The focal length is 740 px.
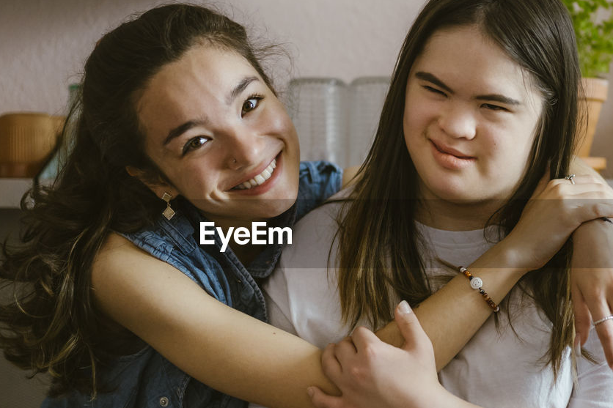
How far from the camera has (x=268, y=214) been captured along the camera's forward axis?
0.98 m

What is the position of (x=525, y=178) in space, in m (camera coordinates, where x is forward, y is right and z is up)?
(0.94, 0.28, 0.03)

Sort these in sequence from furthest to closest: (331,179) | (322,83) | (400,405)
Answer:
(322,83) > (331,179) > (400,405)

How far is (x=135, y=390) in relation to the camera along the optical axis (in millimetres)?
1026

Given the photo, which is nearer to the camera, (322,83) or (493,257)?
(493,257)

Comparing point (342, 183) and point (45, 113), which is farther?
point (45, 113)

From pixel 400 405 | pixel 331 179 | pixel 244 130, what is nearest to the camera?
pixel 400 405

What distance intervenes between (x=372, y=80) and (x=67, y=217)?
0.64m

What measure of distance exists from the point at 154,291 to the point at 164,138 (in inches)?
7.8

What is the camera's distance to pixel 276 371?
2.83 feet

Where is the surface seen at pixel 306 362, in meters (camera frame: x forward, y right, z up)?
(0.86, 0.00, -0.19)

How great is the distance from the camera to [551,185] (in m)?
0.88

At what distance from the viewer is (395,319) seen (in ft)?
2.77

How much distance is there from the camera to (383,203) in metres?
0.99

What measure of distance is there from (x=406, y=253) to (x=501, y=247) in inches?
5.5

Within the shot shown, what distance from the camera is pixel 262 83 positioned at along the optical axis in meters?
1.01

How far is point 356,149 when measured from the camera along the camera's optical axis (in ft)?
4.62

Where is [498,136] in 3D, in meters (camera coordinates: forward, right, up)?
(0.84, 0.22, 0.08)

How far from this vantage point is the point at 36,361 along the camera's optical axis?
1.00 meters

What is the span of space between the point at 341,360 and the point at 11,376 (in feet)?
3.46

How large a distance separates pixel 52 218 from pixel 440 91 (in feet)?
1.79

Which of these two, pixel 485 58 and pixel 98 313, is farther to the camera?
pixel 98 313

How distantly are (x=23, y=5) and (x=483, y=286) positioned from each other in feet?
3.87
